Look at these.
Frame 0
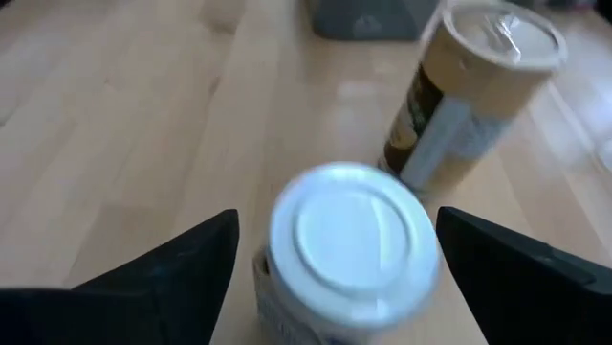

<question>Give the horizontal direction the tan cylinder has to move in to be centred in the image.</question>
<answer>left</answer>
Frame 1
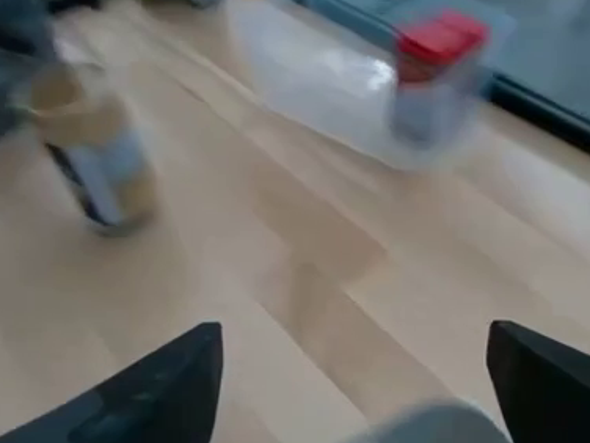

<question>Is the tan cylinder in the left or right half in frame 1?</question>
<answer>left</answer>
